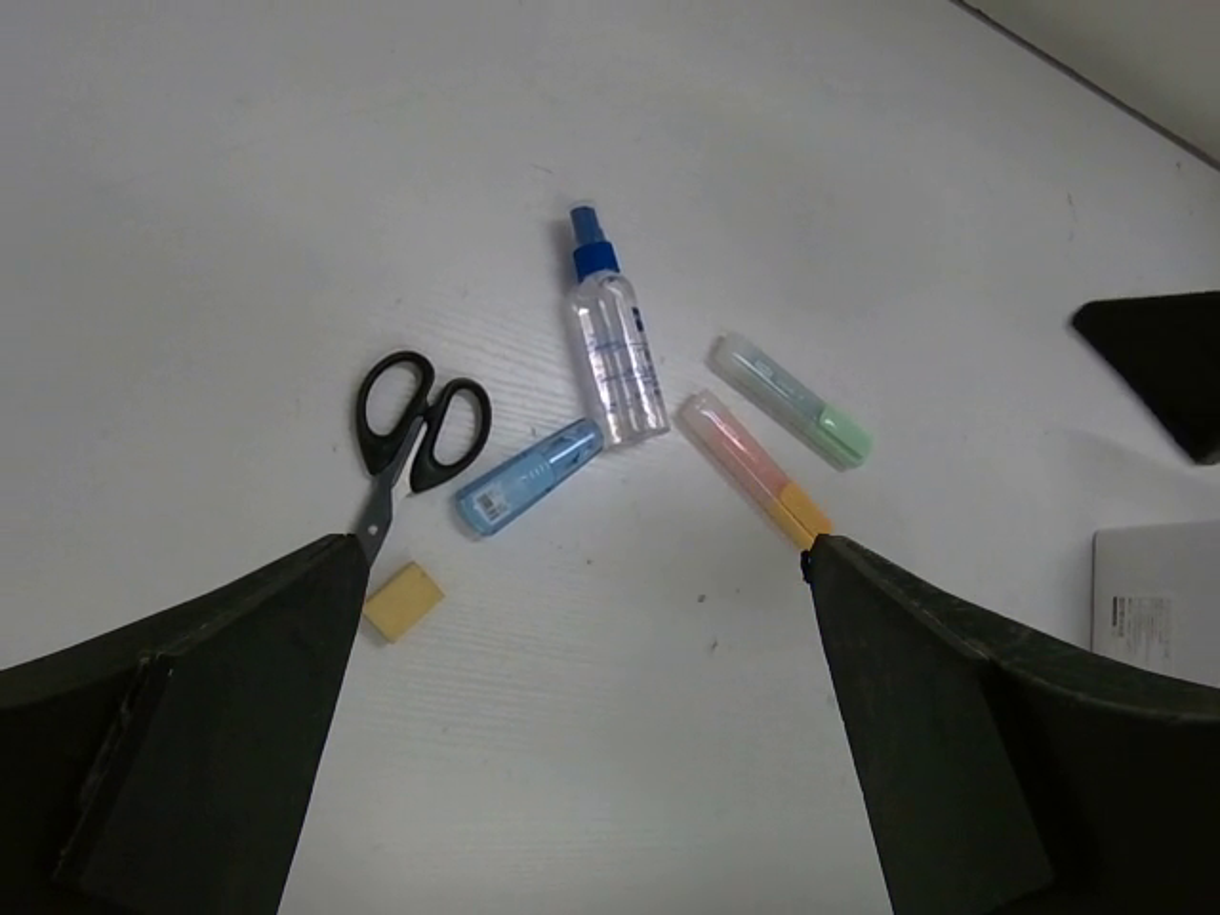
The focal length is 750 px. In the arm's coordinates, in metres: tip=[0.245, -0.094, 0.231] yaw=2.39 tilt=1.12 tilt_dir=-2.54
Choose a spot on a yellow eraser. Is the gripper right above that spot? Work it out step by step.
Yellow eraser: at (408, 595)
Going straight down, the gripper lands at: (412, 582)
Error right in the image: about -0.001 m
Error up in the image: about -0.006 m
Image right, in the arm's axes = (cos(yaw), sin(yaw)) = (cos(2.39), sin(2.39)) = (-0.731, 0.683)
Image up, in the arm's axes = (-sin(yaw), cos(yaw)) = (-0.683, -0.731)
Move = error right * image right + error up * image up = -0.001 * (-0.731, 0.683) + (-0.006) * (-0.683, -0.731) = (0.005, 0.004) m
New position = tip + move = (0.245, -0.094) + (0.005, 0.004) = (0.250, -0.090) m
Distance to move = sqrt(0.005^2 + 0.004^2) = 0.006 m
Lined up (within 0.02 m)? 0.006 < 0.02, so yes
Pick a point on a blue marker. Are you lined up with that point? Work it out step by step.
Blue marker: at (502, 494)
Going straight down, the gripper lands at: (412, 582)
Error right in the image: about 0.040 m
Error up in the image: about 0.042 m
Image right, in the arm's axes = (cos(yaw), sin(yaw)) = (cos(2.39), sin(2.39)) = (-0.731, 0.683)
Image up, in the arm's axes = (-sin(yaw), cos(yaw)) = (-0.683, -0.731)
Move = error right * image right + error up * image up = 0.040 * (-0.731, 0.683) + 0.042 * (-0.683, -0.731) = (-0.058, -0.003) m
New position = tip + move = (0.245, -0.094) + (-0.058, -0.003) = (0.187, -0.097) m
Distance to move = sqrt((-0.058)^2 + (-0.003)^2) = 0.058 m
Lined up (within 0.02 m)? 0.058 >= 0.02, so no
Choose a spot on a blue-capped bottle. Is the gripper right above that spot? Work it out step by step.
Blue-capped bottle: at (612, 353)
Going straight down, the gripper lands at: (412, 582)
Error right in the image: about 0.093 m
Error up in the image: about 0.117 m
Image right, in the arm's axes = (cos(yaw), sin(yaw)) = (cos(2.39), sin(2.39)) = (-0.731, 0.683)
Image up, in the arm's axes = (-sin(yaw), cos(yaw)) = (-0.683, -0.731)
Move = error right * image right + error up * image up = 0.093 * (-0.731, 0.683) + 0.117 * (-0.683, -0.731) = (-0.148, -0.022) m
New position = tip + move = (0.245, -0.094) + (-0.148, -0.022) = (0.097, -0.116) m
Distance to move = sqrt((-0.148)^2 + (-0.022)^2) = 0.150 m
Lined up (within 0.02 m)? 0.150 >= 0.02, so no
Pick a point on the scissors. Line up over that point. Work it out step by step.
Scissors: at (387, 452)
Going straight down, the gripper lands at: (412, 582)
Error right in the image: about -0.014 m
Error up in the image: about 0.060 m
Image right, in the arm's axes = (cos(yaw), sin(yaw)) = (cos(2.39), sin(2.39)) = (-0.731, 0.683)
Image up, in the arm's axes = (-sin(yaw), cos(yaw)) = (-0.683, -0.731)
Move = error right * image right + error up * image up = -0.014 * (-0.731, 0.683) + 0.060 * (-0.683, -0.731) = (-0.031, -0.053) m
New position = tip + move = (0.245, -0.094) + (-0.031, -0.053) = (0.214, -0.147) m
Distance to move = sqrt((-0.031)^2 + (-0.053)^2) = 0.061 m
Lined up to begin with (within 0.02 m)? 0.061 >= 0.02, so no
